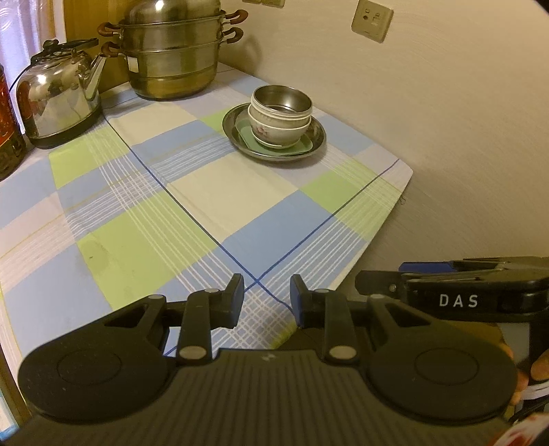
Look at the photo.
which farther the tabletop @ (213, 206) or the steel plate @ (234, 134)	steel plate
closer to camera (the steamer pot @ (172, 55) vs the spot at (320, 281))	spot at (320, 281)
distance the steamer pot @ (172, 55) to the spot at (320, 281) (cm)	57.6
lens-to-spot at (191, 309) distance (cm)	8.5
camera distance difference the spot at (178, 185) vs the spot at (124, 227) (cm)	6.5
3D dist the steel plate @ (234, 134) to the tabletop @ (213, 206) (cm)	17.6
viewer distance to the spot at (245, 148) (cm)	45.5
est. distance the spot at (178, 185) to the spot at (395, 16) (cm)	58.2
